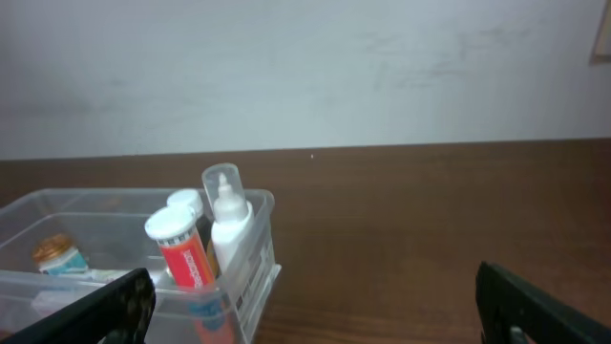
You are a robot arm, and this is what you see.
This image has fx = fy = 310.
Q: Please verify whether the lens is less than 20 inches from pixel <59, 159>.
A: no
Q: Please verify whether the lens is less than 48 inches from pixel <104, 91>.
A: yes
Q: Please verify whether the lens is less than 4 inches from pixel <194, 306>.
A: no
Q: Please verify whether the lens is less than 60 inches from pixel <301, 57>.
A: yes
Q: Please verify whether the lens is less than 40 inches from pixel <277, 202>.
A: yes
